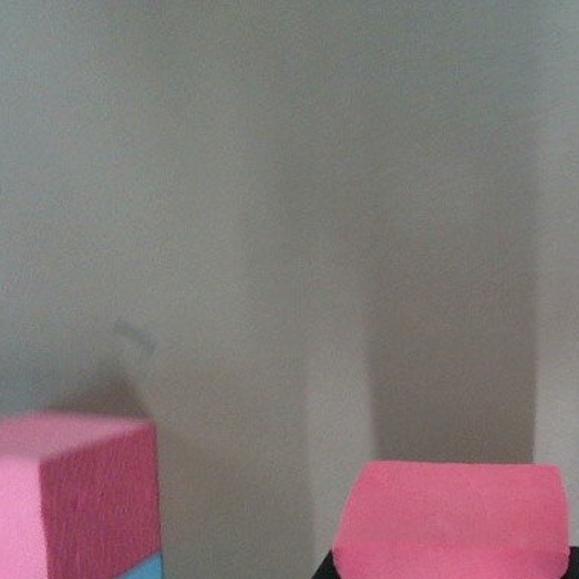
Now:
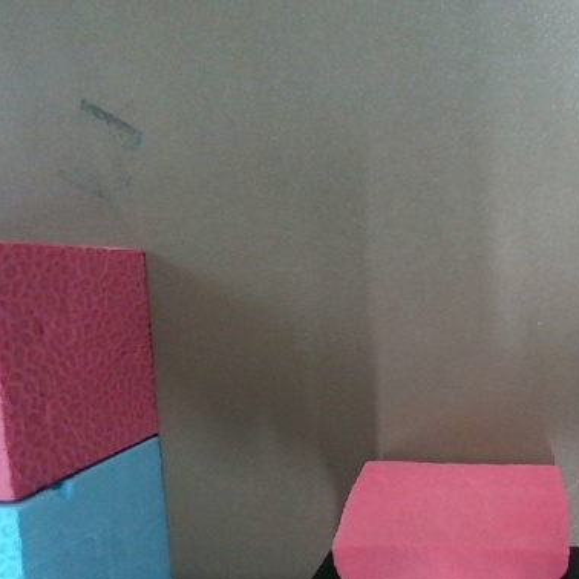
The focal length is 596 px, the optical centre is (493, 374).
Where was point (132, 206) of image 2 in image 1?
[147, 391]
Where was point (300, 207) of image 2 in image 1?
[261, 397]
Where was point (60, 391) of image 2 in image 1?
[87, 539]
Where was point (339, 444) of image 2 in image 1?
[286, 565]
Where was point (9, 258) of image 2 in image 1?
[58, 462]
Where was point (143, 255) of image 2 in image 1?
[153, 426]
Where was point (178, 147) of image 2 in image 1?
[179, 353]
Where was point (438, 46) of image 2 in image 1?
[358, 289]
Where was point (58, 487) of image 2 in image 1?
out of view
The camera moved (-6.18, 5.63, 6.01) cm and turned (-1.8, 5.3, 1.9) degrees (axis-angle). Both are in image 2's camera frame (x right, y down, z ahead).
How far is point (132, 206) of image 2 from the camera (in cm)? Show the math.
Match in image 1: (147, 391)
Lens distortion: small
Without the rotation = (147, 391) rotated by (1.8, -5.3, -1.9) degrees = (70, 386)
Parallax in y = 386 - 206 = 180 px
Pixels from centre = 386 - 374 = 12 px
Depth = (focal length * move down - pixels from centre * move ahead) / parallax = (596 * 5.63 - 12 * 6.01) / 180 = (3355.48 - 72.12) / 180 = 3283.36 / 180 = 18.2 cm
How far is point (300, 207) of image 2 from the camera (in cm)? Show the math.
Match in image 1: (261, 397)
Lens distortion: small
Without the rotation = (261, 397) rotated by (1.8, -5.3, -1.9) degrees = (196, 388)
Parallax in y = 388 - 207 = 181 px
Pixels from centre = 388 - 374 = 14 px
Depth = (focal length * move down - pixels from centre * move ahead) / parallax = (596 * 5.63 - 14 * 6.01) / 181 = (3355.48 - 84.14) / 181 = 3271.34 / 181 = 18.1 cm
